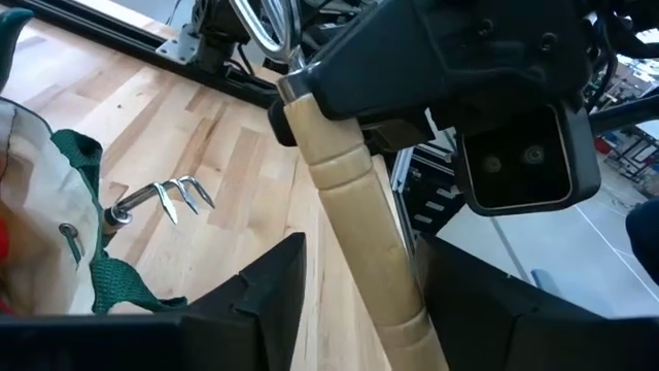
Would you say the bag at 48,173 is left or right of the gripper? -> Left.
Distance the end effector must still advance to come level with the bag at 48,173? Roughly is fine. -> Approximately 3 inches.
